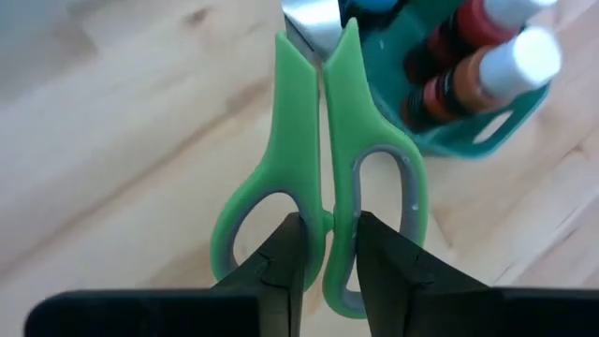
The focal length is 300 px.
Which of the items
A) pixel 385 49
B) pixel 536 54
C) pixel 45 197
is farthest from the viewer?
pixel 385 49

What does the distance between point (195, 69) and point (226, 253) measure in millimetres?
155

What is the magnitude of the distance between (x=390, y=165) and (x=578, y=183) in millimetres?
179

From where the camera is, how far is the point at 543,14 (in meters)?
0.272

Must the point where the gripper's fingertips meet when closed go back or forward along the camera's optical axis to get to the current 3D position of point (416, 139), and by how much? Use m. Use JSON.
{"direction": "forward", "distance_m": 0.083}

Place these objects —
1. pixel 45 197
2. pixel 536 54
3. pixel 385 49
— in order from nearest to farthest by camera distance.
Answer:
pixel 536 54 < pixel 45 197 < pixel 385 49

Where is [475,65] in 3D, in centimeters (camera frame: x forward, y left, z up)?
(15.9, -9.2, 5.6)

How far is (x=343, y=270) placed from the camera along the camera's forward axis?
10.2cm

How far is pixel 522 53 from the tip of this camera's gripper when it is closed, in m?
0.121

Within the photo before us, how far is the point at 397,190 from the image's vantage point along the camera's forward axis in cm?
22.9

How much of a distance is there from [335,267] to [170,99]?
0.164 metres

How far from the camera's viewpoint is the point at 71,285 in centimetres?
18.3

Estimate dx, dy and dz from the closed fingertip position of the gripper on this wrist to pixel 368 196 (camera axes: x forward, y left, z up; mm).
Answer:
(115, -39, 1)

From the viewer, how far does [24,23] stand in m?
0.192

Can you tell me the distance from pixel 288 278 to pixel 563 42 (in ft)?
1.151

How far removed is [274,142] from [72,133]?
6.73 inches

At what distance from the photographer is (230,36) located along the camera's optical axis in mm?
216

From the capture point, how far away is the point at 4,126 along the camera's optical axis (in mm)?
185

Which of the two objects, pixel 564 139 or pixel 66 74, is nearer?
pixel 66 74

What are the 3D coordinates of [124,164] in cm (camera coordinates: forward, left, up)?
(19.5, 11.6, 0.5)

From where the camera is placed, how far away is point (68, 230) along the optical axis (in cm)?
18.6

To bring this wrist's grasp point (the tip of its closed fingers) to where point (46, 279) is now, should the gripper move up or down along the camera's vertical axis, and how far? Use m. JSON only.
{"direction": "down", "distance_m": 0.046}

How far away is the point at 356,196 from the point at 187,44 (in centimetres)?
17.7

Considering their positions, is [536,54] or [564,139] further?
[564,139]

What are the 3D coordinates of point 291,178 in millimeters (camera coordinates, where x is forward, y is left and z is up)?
(94, 3, -2)

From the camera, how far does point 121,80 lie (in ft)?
0.655

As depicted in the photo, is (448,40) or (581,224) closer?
(448,40)
